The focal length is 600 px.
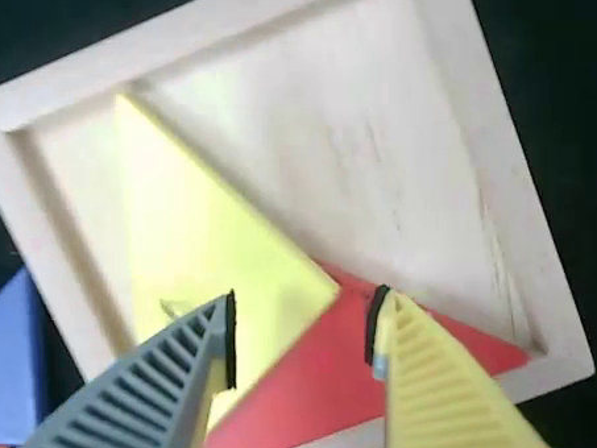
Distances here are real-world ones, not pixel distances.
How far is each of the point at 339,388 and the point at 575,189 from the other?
7.7 centimetres

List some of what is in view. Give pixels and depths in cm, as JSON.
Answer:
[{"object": "red triangle", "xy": [320, 388], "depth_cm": 15.4}, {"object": "yellow triangle", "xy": [187, 244], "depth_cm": 14.6}, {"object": "square wooden tray", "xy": [500, 164], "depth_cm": 14.4}]

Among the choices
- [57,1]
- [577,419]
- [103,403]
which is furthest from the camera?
[577,419]

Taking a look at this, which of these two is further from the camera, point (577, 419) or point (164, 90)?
point (577, 419)

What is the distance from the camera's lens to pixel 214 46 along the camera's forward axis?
0.140 metres

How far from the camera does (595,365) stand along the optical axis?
161 millimetres

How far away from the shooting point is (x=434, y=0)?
135 mm

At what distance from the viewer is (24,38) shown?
0.459 feet

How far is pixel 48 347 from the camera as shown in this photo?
153 millimetres

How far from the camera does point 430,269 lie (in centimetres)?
15.3

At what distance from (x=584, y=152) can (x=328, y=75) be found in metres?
0.065

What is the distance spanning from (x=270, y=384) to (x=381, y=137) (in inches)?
2.68

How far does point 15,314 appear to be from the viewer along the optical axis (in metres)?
0.148

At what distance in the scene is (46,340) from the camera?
0.153m

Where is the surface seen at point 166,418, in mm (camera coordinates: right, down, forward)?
(-20, 29, 90)

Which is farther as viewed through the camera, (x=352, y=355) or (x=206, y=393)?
(x=352, y=355)

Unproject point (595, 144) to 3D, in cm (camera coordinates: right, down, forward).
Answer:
(7.2, -1.9, 15.1)

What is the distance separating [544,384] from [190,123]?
0.109 m
